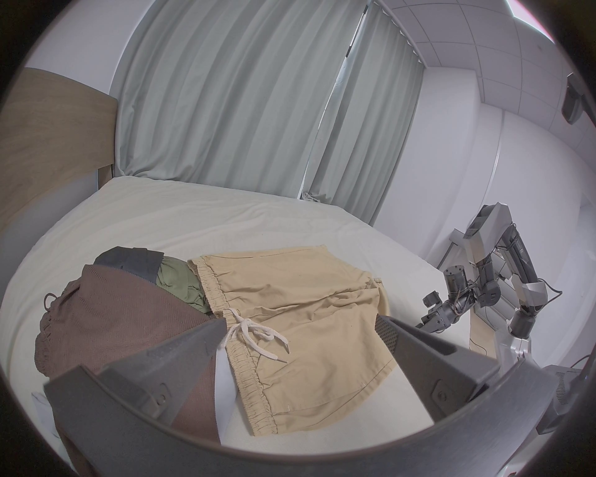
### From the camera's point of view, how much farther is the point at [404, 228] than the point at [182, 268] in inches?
65.4 inches

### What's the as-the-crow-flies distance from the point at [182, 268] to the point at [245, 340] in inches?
7.0 inches

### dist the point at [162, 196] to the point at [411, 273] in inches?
48.8 inches

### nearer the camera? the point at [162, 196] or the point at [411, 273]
the point at [162, 196]

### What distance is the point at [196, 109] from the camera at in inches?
27.9 inches

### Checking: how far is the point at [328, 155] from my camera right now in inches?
53.7 inches

